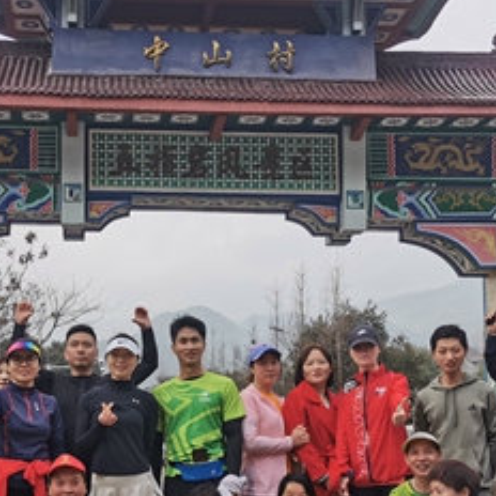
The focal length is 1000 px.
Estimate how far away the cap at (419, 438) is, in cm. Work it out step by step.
Endpoints: (403, 444), (440, 442)
Real size ~ 18.3 cm
Size in the image = sqrt((440 - 403)**2 + (444 - 442)**2) = 37 px
Distance = focal length * real size / size in the image = 1000 * 18.3 / 37 = 494.6 cm
